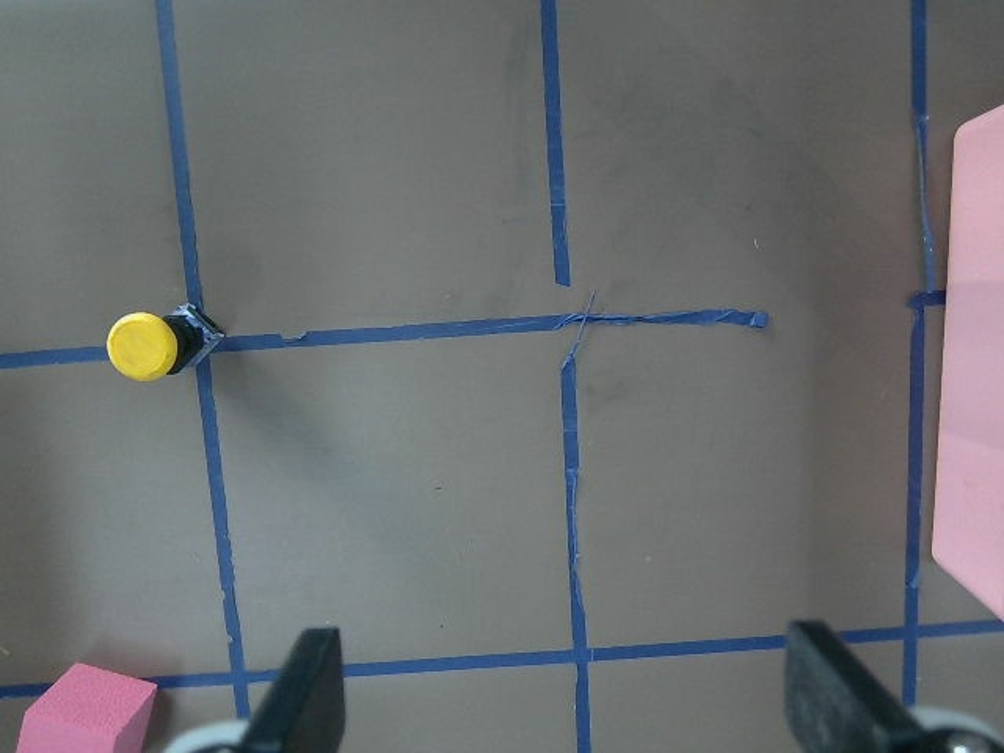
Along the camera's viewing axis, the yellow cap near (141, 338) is 404 millimeters out.
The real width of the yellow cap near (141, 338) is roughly 38 millimeters.
